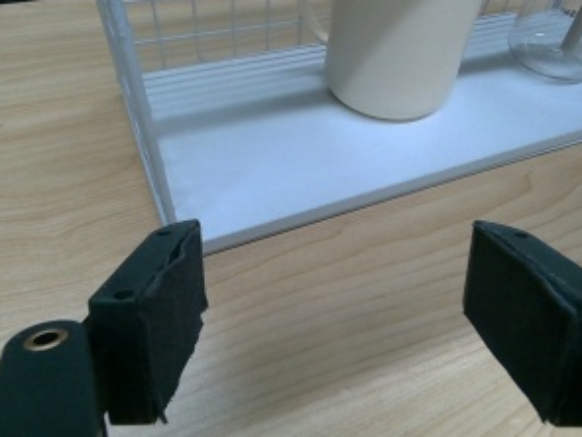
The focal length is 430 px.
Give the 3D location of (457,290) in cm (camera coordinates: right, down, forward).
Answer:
(8.3, 3.6, 21.1)

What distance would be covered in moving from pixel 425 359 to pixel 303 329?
55 mm

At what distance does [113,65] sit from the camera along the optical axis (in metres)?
0.321

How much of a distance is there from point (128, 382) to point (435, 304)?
16.9 cm

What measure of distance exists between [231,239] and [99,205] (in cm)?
8.0

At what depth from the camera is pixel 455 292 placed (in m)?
0.210

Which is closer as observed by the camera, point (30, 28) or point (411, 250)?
point (411, 250)

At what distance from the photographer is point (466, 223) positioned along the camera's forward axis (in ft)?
0.785

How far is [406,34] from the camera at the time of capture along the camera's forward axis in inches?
9.04

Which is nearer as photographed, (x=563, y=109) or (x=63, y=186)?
(x=63, y=186)

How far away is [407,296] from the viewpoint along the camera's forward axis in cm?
20.7

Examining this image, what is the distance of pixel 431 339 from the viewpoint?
7.61 inches

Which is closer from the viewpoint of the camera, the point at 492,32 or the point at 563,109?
the point at 563,109

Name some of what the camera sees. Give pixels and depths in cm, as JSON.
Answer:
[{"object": "mug", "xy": [398, 48], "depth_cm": 23.5}, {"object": "white base plate", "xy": [349, 156], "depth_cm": 24.7}]

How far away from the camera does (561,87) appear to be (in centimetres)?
30.6

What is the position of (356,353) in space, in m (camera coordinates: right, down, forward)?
(0.029, 0.060, 0.187)

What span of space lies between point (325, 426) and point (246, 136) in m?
0.161

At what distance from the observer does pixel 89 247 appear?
0.705 feet
